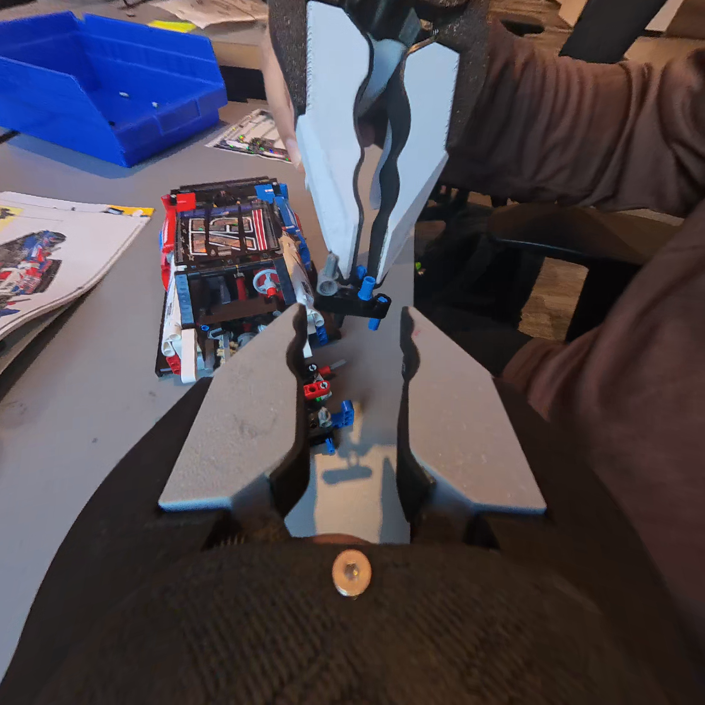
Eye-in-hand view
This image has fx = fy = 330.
point (x=345, y=123) depth (from camera)	12.6 cm
the open instruction book at pixel (x=22, y=269) camera range	31.1 cm
measured depth of the bench at pixel (x=86, y=416)	23.5 cm
